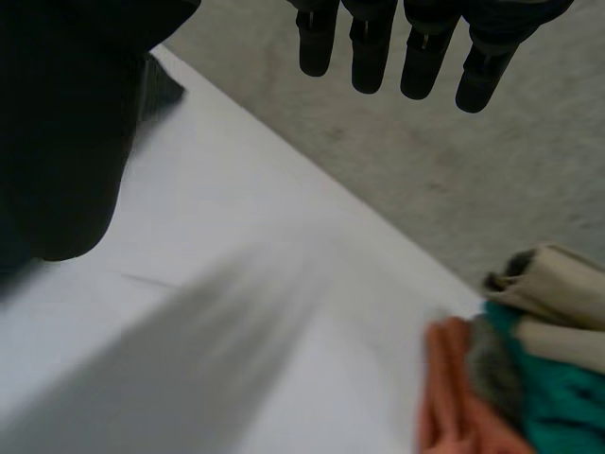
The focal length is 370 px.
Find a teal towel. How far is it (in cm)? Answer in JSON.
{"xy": [563, 394], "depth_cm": 26.3}
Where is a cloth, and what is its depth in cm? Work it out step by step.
Pixel: (492, 373)
Edges: (470, 381), (514, 366)
Apparent size = sqrt((514 - 470)**2 + (381 - 366)**2) = 46 px
Physical size ~ 3.7 cm
Distance from the camera = focal length * physical size / apparent size = 370 * 3.7 / 46 = 29.8 cm
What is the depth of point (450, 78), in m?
0.61
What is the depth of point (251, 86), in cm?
72.2
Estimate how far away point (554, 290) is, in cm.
28.9
